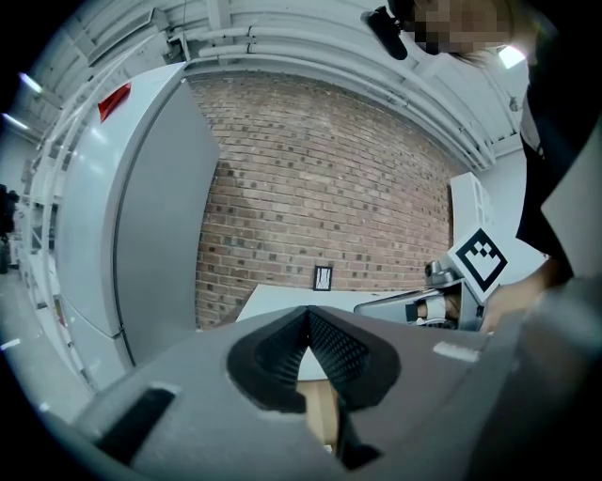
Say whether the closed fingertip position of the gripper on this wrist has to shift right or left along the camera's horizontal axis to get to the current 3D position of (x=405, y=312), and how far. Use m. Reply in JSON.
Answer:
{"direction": "right", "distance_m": 0.104}

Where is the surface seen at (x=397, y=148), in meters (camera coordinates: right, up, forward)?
(0.833, 0.795, 1.006)

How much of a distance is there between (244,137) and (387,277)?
141.4cm

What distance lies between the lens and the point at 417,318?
0.386 feet

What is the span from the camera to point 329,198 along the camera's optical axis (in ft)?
2.88

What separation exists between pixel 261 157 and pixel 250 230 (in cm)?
47.5

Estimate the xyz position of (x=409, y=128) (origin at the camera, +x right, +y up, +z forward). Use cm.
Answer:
(112.6, 117.2, 106.9)

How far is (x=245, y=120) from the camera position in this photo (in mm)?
793

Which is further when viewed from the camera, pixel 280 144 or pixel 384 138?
pixel 384 138

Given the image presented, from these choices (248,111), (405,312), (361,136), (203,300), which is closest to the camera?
(405,312)

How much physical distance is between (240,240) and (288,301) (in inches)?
17.27

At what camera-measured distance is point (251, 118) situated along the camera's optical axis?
2.630 feet

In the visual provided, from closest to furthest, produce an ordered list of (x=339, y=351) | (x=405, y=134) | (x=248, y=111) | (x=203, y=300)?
1. (x=339, y=351)
2. (x=203, y=300)
3. (x=248, y=111)
4. (x=405, y=134)

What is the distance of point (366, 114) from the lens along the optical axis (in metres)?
0.97

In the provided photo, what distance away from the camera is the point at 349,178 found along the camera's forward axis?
90.7cm

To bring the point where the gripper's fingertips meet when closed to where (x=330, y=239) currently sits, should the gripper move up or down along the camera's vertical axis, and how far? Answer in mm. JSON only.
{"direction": "up", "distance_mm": 43}

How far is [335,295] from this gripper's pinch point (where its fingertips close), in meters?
0.75

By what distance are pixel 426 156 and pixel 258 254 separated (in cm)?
184.7

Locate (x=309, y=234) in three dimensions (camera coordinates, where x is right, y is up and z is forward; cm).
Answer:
(3.4, 1.8, 84.9)

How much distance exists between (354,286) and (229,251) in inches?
32.32

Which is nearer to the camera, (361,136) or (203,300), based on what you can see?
(203,300)

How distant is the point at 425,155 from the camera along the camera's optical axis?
3.554 ft

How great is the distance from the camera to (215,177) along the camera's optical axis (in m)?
0.76

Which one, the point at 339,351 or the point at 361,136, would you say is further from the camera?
the point at 361,136

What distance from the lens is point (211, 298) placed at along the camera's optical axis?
2.405 ft

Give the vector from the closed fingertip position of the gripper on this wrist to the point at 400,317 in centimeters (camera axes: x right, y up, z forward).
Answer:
(9.8, -3.5, 1.7)

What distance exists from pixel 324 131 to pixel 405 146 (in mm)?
838
